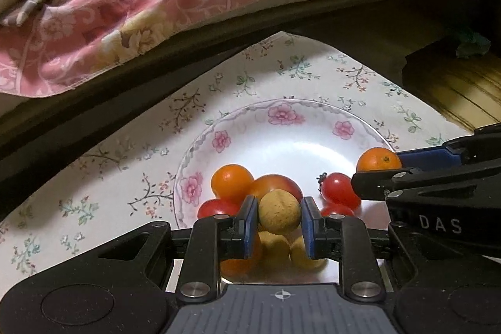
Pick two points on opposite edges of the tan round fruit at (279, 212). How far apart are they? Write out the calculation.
True size ≈ 2.4 cm
Endpoints: (279, 189), (279, 234)
Size in pixels = 234 - 189 = 45 px
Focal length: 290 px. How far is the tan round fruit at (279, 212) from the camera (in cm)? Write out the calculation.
Distance = focal length * true size / size in pixels = 290 * 2.4 / 45 = 15.5 cm
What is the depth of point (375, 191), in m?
0.16
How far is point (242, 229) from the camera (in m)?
0.11
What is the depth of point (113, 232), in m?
0.22
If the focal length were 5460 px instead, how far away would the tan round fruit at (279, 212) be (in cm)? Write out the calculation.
Distance = focal length * true size / size in pixels = 5460 * 2.4 / 45 = 291.2 cm
